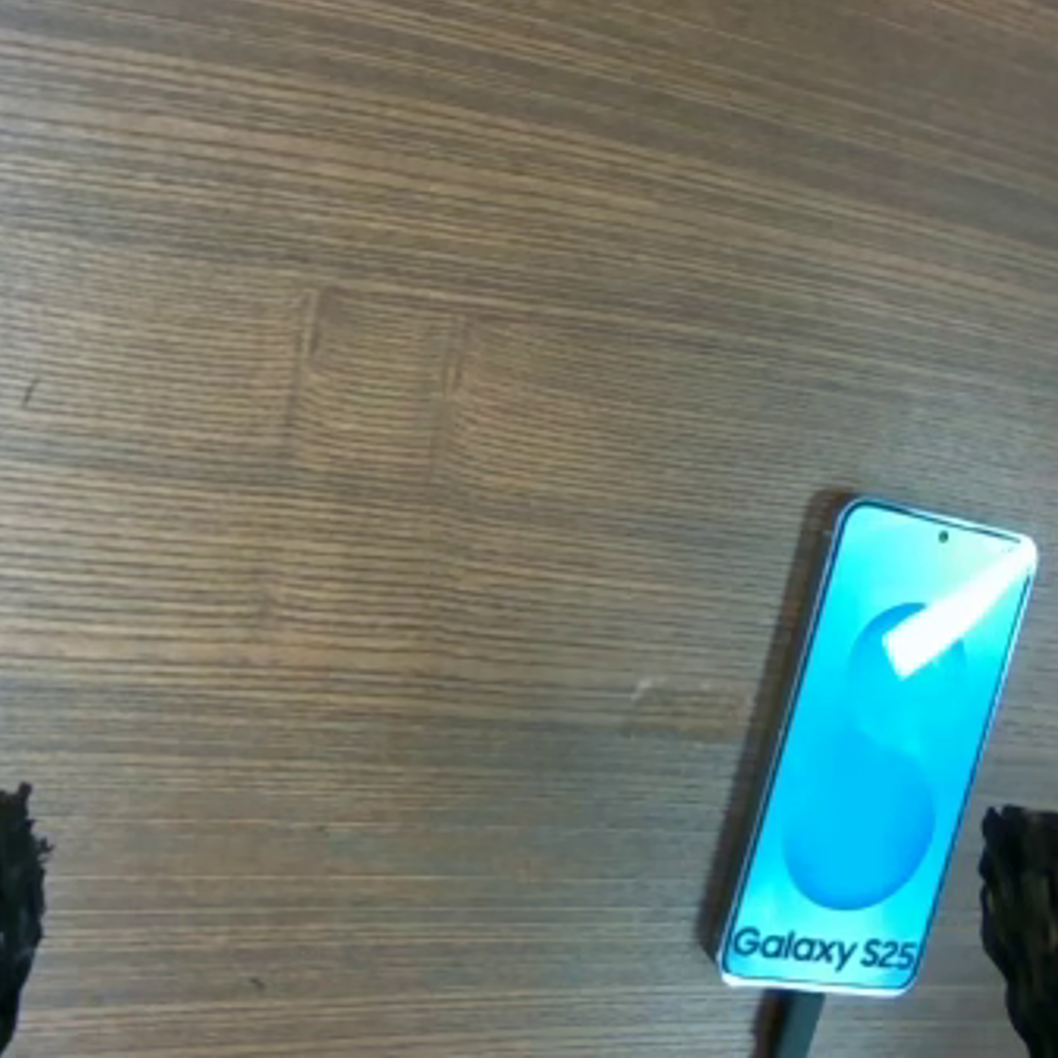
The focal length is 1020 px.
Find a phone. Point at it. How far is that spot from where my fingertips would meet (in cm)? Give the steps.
Where the fingertips would meet: pixel (522, 857), depth ≈ 9.5 cm
Phone: pixel (924, 585), depth ≈ 29.5 cm
Forward = object depth - fingertip depth = 29.5 - 9.5 = 20.0 cm
Right of the fingertips ≈ 11.5 cm
Down from the fingertips ≈ -0.8 cm
Total distance = sqrt(forward^2 + right^2 + down^2) = sqrt(20.0^2 + 11.5^2 + (-0.8)^2) = 23.1 cm
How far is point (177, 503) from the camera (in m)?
0.243
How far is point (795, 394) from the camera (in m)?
0.285
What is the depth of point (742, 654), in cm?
29.1
